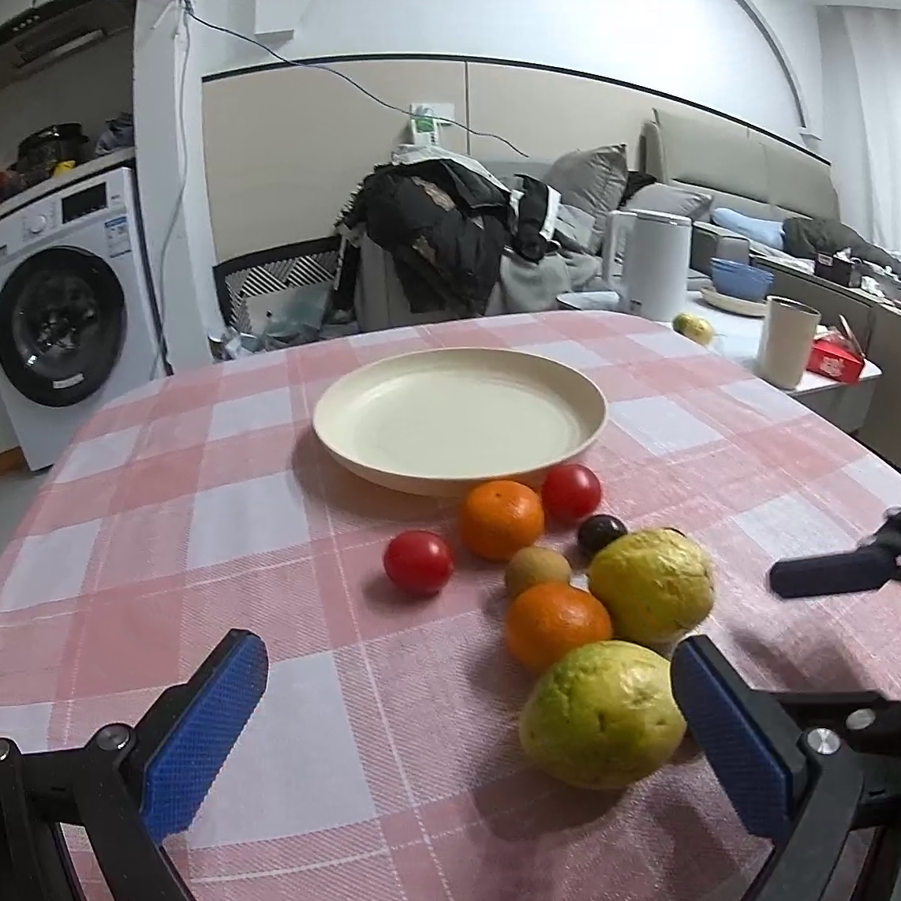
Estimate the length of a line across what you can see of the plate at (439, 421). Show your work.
Actual size ≈ 19.7 cm
Edge pixels: (317, 435), (607, 406)
Size in the image = √((607 - 317)² + (435 - 406)²) = 291 px
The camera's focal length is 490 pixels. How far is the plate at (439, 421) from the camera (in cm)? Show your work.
Depth = focal length · actual size / size in the image = 490 · 19.7 / 291 = 33.2 cm
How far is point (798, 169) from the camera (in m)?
2.057
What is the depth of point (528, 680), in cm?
18.4
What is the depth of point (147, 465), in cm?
32.6
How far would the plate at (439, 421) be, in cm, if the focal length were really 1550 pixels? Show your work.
Depth = focal length · actual size / size in the image = 1550 · 19.7 / 291 = 104.9 cm
